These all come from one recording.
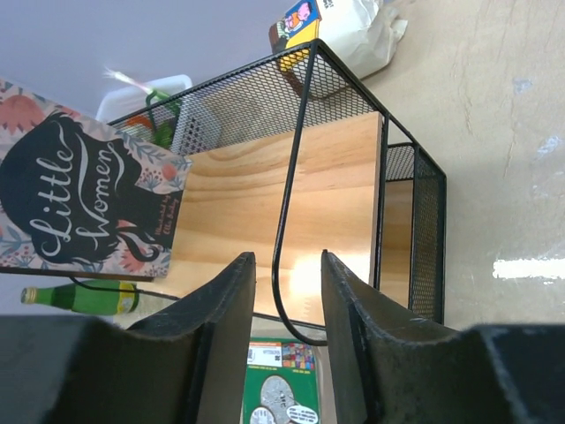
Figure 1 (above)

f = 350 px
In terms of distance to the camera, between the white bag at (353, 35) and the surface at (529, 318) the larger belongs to the white bag at (353, 35).
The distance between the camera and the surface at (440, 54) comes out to 40.1 centimetres.
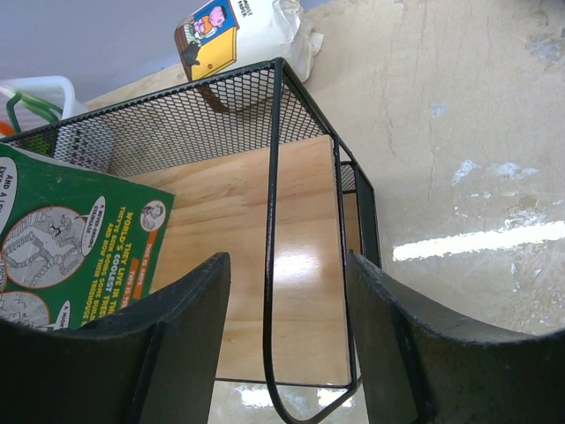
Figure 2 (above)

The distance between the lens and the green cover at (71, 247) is 19.2 centimetres.
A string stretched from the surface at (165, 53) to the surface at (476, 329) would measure 53.6 centimetres.
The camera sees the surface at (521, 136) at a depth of 33.1 centimetres.
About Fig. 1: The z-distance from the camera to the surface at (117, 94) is 69.5 centimetres.
